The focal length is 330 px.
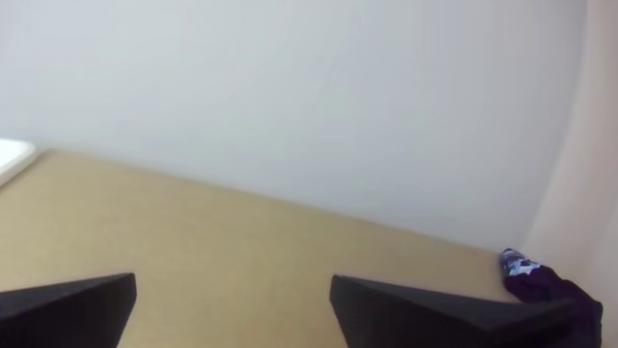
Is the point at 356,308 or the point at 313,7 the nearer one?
the point at 356,308

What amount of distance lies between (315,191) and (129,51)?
20.80 inches

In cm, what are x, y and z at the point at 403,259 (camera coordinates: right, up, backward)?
(14.9, -12.7, -49.0)

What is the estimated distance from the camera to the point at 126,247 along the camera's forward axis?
278 mm

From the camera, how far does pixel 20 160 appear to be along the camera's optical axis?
325 millimetres

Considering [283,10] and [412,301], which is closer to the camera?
[412,301]

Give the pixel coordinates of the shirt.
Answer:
[554, 293]

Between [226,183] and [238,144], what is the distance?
9.5 cm

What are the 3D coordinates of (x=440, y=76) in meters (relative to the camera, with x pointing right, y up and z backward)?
(0.341, 0.242, -0.774)

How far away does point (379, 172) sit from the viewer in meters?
0.82

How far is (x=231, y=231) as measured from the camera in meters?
0.39

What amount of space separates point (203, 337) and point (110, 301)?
0.560ft

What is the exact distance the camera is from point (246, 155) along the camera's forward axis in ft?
2.40

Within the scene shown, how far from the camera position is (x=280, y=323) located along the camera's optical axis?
0.27 m

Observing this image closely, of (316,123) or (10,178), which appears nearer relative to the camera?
(10,178)

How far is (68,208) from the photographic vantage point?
293mm

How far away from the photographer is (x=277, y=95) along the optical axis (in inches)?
27.64

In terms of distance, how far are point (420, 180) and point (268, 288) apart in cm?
65.1
